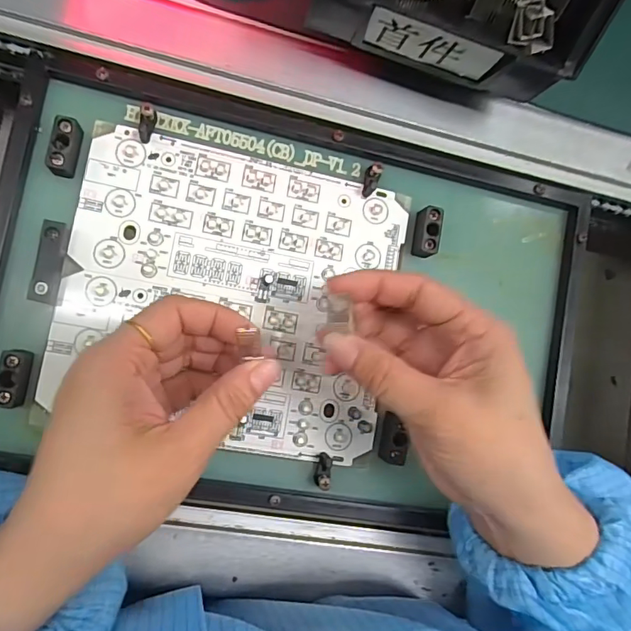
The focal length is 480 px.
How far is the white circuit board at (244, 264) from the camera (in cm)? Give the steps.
Edges: (44, 348), (376, 421)
Actual size ≈ 20.5 cm
Size in the image = sqrt((376 - 44)^2 + (421 - 348)^2) = 340 px
Distance from the camera = focal length * actual size / size in the image = 480 * 20.5 / 340 = 28.9 cm
